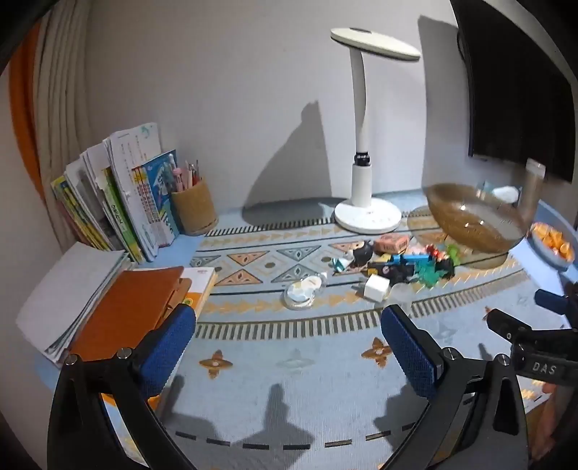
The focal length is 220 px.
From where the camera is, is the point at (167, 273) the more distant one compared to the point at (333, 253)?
No.
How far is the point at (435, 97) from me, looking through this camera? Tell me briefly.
Around 15.6 inches.
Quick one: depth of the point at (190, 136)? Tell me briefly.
19.0 inches, roughly.
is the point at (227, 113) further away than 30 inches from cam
No.
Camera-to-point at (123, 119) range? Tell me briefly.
The camera is 17.1 inches from the point at (123, 119).
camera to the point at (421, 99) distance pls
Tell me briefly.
Roughly 16.0 inches.
